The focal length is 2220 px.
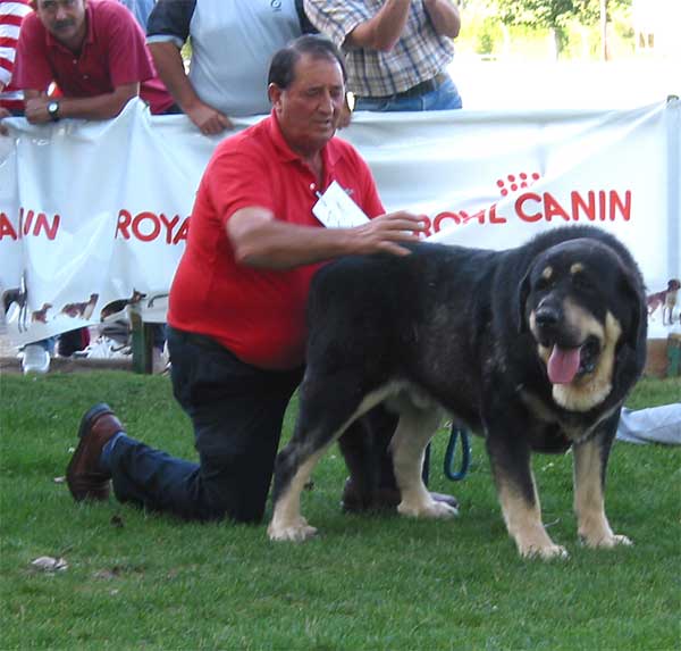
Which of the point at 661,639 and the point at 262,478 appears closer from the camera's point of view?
the point at 661,639

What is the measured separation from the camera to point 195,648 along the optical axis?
245 inches

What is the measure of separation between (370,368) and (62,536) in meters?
1.30

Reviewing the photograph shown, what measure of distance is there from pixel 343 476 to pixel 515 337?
2618 millimetres

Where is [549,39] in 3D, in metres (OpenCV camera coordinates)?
(7.09, -9.68, 75.27)

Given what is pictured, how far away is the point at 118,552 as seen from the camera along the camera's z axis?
7885 mm

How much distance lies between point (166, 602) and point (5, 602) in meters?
0.50

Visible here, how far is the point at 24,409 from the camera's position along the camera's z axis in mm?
11547

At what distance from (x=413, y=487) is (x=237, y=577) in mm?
1780

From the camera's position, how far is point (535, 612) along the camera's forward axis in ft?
21.9

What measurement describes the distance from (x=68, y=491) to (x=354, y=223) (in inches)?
77.4

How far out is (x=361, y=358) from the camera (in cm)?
820

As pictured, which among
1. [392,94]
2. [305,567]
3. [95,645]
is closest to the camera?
[95,645]

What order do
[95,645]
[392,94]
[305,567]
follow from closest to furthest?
[95,645] < [305,567] < [392,94]

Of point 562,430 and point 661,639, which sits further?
point 562,430

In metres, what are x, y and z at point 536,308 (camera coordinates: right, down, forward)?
(0.63, -0.05, 7.15)

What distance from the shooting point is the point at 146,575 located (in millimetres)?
7389

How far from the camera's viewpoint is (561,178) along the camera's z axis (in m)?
12.7

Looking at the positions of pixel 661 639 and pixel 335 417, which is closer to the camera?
pixel 661 639

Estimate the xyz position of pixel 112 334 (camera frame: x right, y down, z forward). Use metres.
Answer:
(-1.42, 0.06, 13.85)

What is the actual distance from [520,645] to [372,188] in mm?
3143

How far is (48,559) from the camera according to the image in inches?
301

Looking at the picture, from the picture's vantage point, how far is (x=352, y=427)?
888 cm
